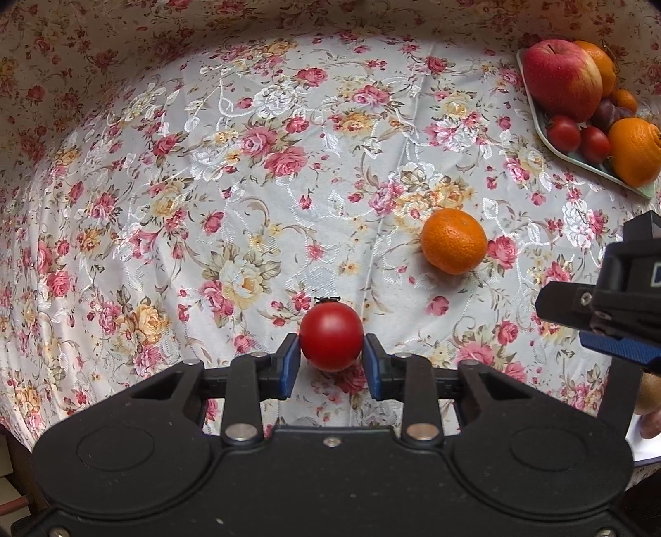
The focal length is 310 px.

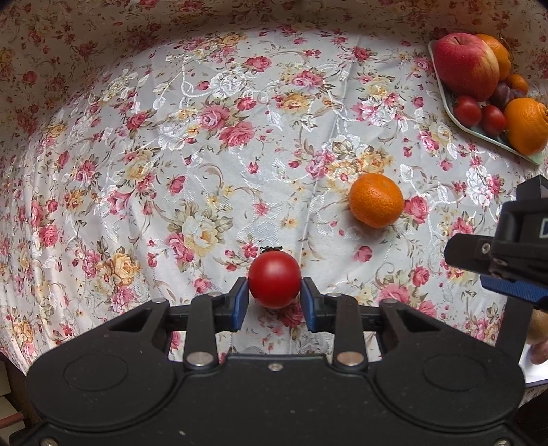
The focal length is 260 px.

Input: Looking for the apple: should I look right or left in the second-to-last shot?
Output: right
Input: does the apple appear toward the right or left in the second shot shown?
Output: right
